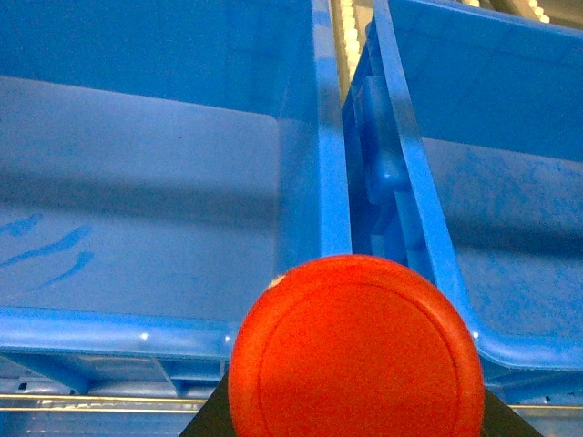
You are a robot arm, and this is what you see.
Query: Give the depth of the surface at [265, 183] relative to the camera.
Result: about 376 millimeters
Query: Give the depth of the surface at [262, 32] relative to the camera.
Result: about 336 millimeters
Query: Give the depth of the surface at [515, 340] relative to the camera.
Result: about 159 millimeters
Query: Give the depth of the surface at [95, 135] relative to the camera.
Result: about 369 millimeters
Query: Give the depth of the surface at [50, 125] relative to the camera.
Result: about 366 millimeters
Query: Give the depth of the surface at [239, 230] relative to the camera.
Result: about 346 millimeters
